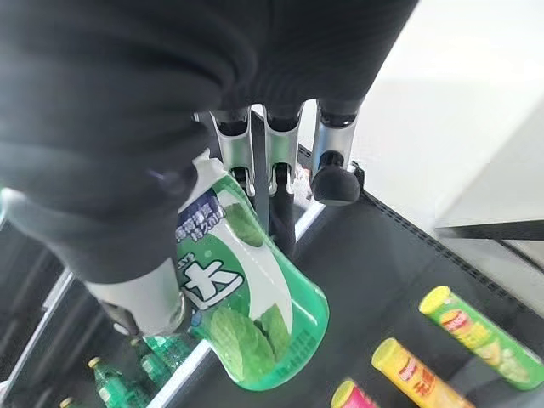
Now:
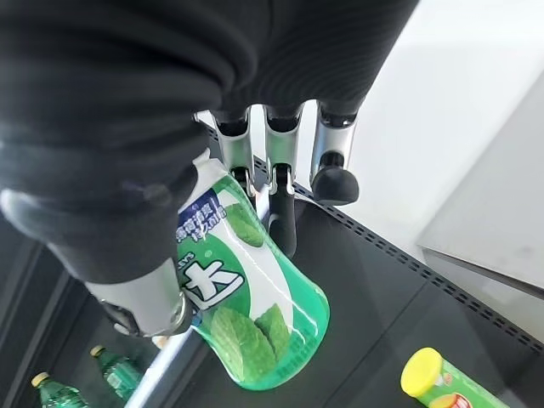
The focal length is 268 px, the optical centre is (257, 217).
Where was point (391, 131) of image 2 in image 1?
[417, 138]
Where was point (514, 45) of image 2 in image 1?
[518, 78]
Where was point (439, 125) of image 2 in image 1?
[455, 136]
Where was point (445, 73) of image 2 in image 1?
[463, 96]
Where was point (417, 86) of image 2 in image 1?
[440, 104]
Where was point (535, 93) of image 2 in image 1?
[530, 116]
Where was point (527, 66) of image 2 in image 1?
[526, 95]
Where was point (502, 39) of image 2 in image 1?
[509, 73]
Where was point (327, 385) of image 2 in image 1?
[354, 334]
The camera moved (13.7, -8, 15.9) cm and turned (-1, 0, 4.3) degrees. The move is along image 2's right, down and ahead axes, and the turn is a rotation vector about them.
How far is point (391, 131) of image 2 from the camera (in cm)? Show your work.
Match in image 1: (417, 138)
Lens distortion: small
Without the rotation = (417, 138) rotated by (1, 0, -4.3) degrees = (411, 121)
Disparity in x = 411 - 391 = 20 px
Pixels from centre = 411 - 257 = 154 px
Depth = (focal length * move right - pixels from centre * move ahead) / disparity = (268 * 13.7 - 154 * 15.9) / 20 = (3671.6 - 2448.6) / 20 = 1223 / 20 = 61.1 cm
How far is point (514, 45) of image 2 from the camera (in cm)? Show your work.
Match in image 1: (518, 78)
Lens distortion: too large to triangulate
Estimated depth: about 54.2 cm
